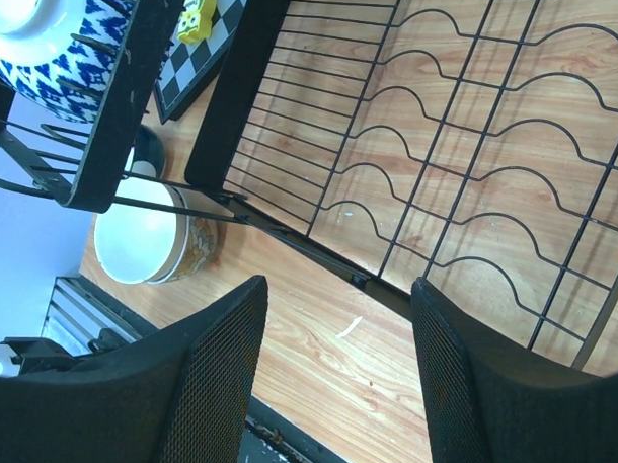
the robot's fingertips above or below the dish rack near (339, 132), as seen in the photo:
Below.
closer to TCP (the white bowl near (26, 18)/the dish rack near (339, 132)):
The white bowl.
